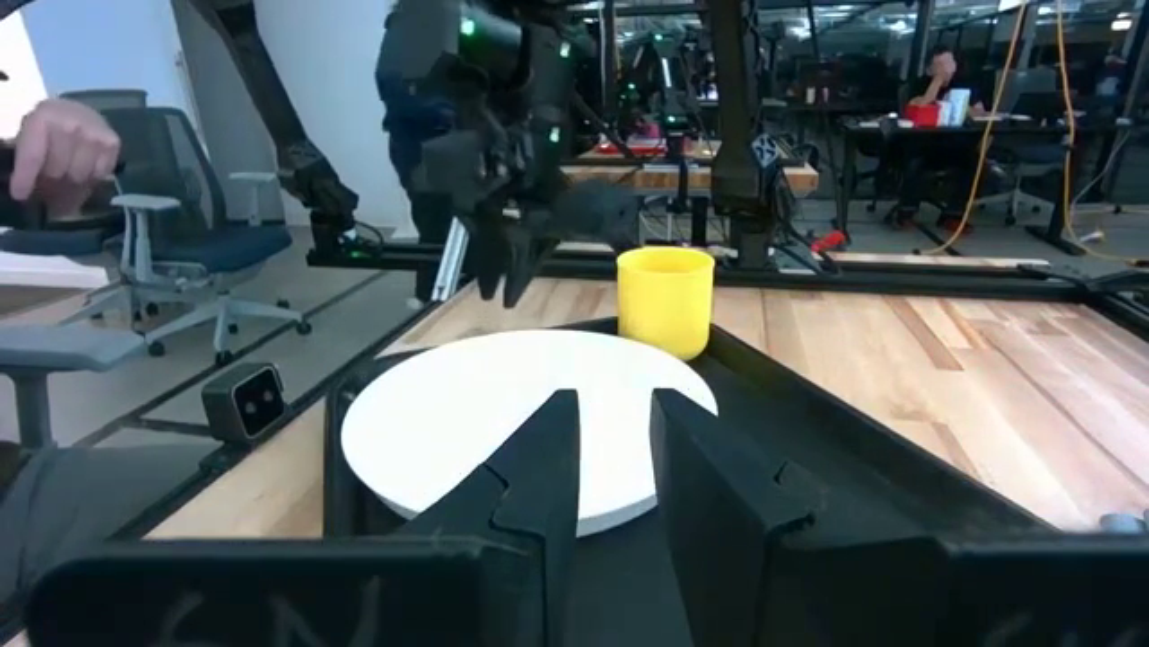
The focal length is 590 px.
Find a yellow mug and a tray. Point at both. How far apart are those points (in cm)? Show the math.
Yellow mug: pixel (649, 286), depth ≈ 50.6 cm
Tray: pixel (859, 464), depth ≈ 38.0 cm
Offset in the image plane ≈ 17.4 cm
Depth offset = 50.6 − 38.0 = 12.6 cm
Distance = √(offset in the image plane² + depth offset²) = √(17.4² + 12.6²) = 21.5 cm
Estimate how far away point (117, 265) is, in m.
2.662
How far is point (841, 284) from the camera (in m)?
0.711
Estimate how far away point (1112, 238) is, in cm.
338.1
